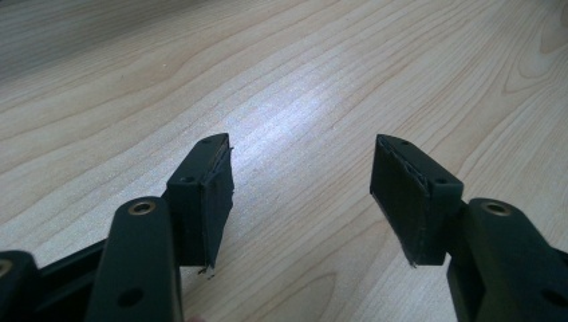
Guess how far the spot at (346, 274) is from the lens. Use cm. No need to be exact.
13 cm
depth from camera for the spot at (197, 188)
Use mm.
74 mm
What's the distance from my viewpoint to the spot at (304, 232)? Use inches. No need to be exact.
5 in
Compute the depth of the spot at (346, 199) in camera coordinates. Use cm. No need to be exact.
14 cm
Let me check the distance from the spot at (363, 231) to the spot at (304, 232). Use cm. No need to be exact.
3 cm
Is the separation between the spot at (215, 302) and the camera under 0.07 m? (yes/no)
No
